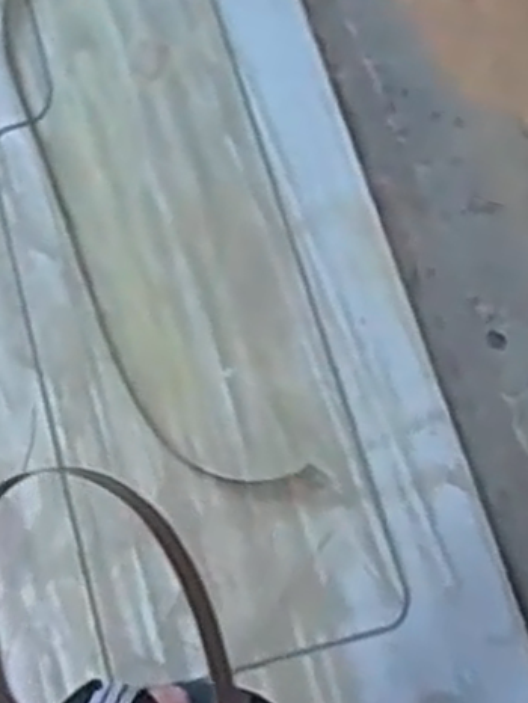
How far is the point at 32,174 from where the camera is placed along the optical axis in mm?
1639

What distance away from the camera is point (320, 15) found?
5.702ft

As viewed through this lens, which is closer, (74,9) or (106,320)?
(106,320)

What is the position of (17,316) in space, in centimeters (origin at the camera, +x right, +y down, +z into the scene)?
(-37.0, -5.3, 157.9)

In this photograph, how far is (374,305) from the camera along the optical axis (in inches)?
63.01

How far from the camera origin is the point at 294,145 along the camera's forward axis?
1.667m

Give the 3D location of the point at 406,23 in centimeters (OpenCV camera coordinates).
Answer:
(23.2, -53.4, 173.8)

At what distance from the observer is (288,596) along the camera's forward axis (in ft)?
4.914

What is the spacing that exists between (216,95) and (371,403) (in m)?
0.549

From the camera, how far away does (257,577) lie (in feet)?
4.928

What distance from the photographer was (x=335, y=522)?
5.028 feet

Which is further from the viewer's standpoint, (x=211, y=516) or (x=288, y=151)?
(x=288, y=151)

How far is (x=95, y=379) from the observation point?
1.551 metres

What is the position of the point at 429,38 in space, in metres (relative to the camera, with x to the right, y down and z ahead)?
(0.267, -0.508, 1.738)

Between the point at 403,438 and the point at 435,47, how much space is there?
0.647 meters

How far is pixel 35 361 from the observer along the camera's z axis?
1.556 metres

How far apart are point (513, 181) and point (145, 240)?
1.893ft

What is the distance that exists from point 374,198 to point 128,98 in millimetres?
424

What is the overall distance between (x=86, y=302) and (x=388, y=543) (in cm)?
54.8

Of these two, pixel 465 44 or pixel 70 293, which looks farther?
pixel 465 44

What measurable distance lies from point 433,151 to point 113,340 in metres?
0.583
